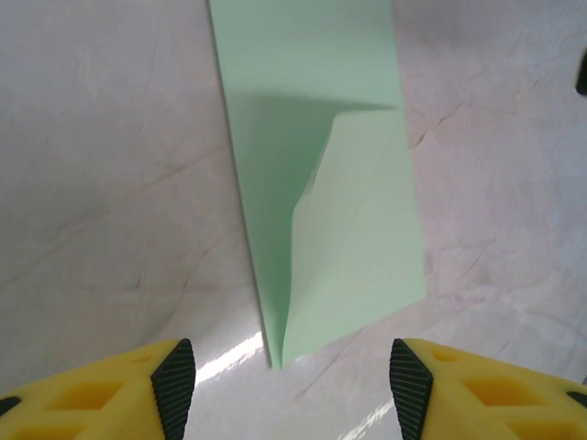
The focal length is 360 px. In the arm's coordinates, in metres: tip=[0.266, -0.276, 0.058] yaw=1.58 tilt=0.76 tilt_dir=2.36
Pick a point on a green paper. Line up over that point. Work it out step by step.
Green paper: at (308, 66)
Where the gripper would land: (226, 326)
Error right in the picture: about 0.034 m
Error up in the picture: about 0.101 m
Picture right, in the arm's axes = (cos(yaw), sin(yaw)) = (cos(1.58), sin(1.58)) = (-0.009, 1.000)
Picture up, in the arm's axes = (-sin(yaw), cos(yaw)) = (-1.000, -0.009)
Move = error right * picture right + error up * picture up = 0.034 * (-0.009, 1.000) + 0.101 * (-1.000, -0.009) = (-0.101, 0.033) m
Goal = tip + move = (0.266, -0.276) + (-0.101, 0.033) = (0.165, -0.243) m
Length of the move = sqrt((-0.101)^2 + 0.033^2) = 0.106 m
Lined up already (within 0.02 m)? 0.106 >= 0.02, so no
